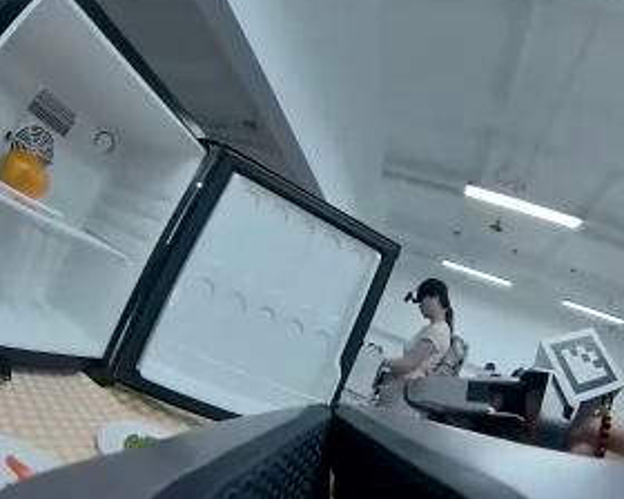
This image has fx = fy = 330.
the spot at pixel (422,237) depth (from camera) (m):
6.13
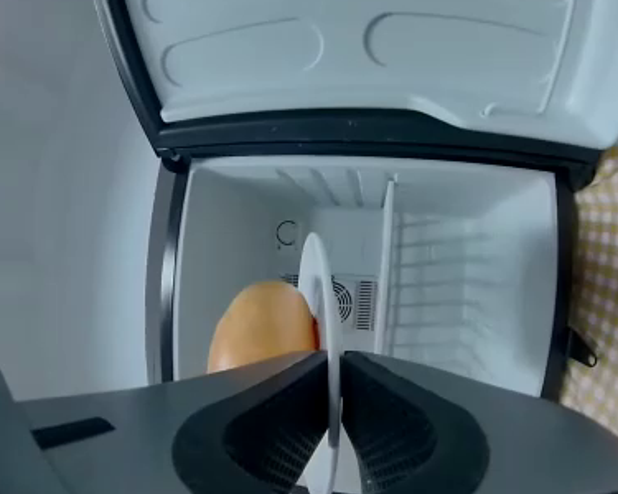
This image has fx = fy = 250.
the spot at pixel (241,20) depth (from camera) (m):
0.14
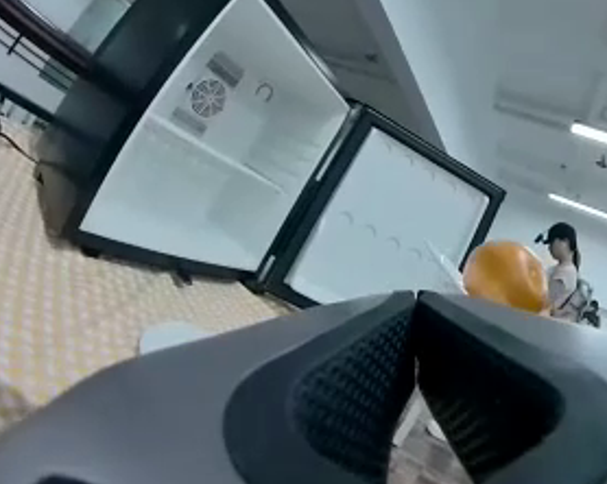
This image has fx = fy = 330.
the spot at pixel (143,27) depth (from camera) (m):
0.49
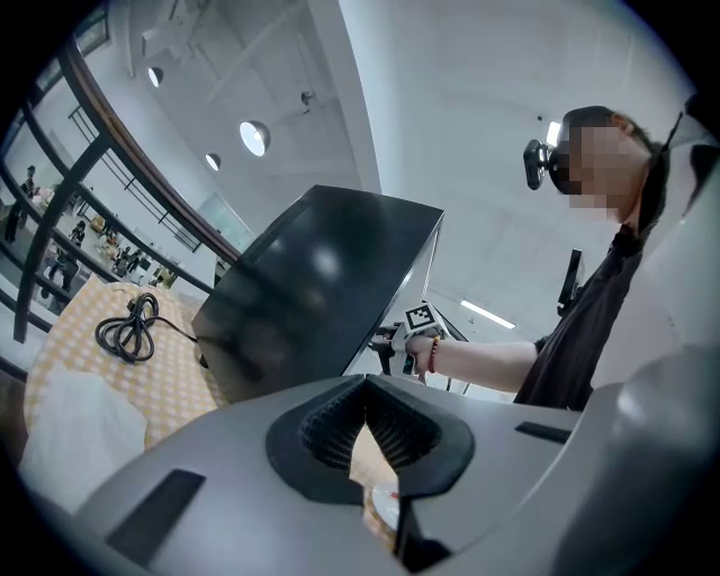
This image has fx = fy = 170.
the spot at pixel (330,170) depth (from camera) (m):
2.22
